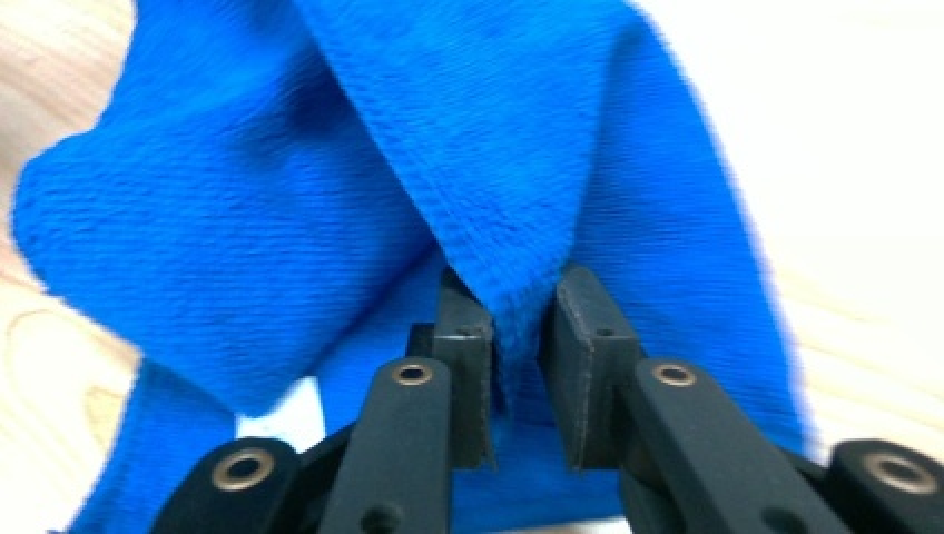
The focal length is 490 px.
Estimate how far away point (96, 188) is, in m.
0.105
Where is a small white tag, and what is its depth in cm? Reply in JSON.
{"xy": [292, 423], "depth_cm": 10.3}
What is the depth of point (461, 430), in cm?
7.5
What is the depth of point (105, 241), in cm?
10.4
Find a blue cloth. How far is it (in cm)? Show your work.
Location: (339, 145)
Edge pixels: (34, 267), (756, 263)
Size in the image = sqrt((756 - 34)^2 + (267 - 263)^2) = 722 px
Real size: about 15.3 cm
Distance from the camera = focal length * real size / size in the image = 490 * 15.3 / 722 = 10.4 cm
